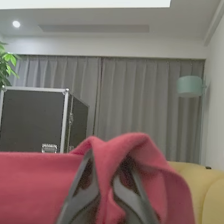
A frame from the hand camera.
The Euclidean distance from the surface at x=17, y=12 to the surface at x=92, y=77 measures 1.3m.
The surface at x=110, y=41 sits 3.9m from the camera.
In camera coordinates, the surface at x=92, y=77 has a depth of 3.9m.
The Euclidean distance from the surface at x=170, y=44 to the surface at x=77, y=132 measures 1.8m.
